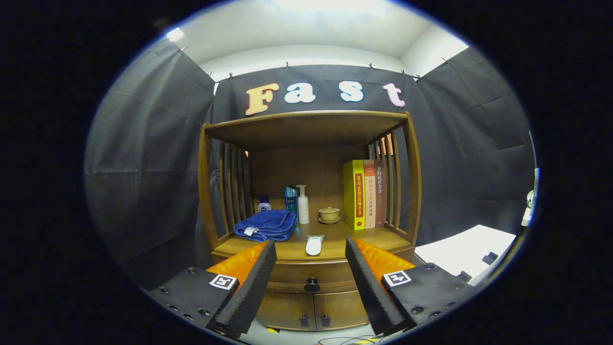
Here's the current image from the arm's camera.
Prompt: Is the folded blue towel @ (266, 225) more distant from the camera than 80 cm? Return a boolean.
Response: false

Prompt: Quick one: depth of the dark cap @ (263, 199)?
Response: ~71 cm

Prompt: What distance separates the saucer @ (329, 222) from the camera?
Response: ~66 cm

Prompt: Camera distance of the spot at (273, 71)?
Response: ~110 cm

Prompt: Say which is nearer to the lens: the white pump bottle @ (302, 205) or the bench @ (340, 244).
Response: the bench

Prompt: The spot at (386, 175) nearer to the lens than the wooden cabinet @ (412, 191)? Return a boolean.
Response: false

